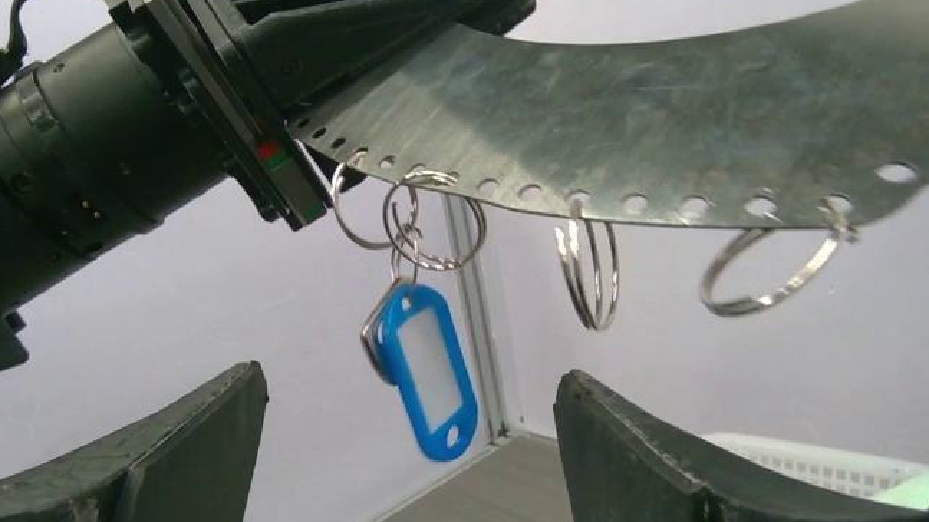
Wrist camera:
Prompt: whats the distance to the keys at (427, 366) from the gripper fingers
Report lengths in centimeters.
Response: about 0.7 centimeters

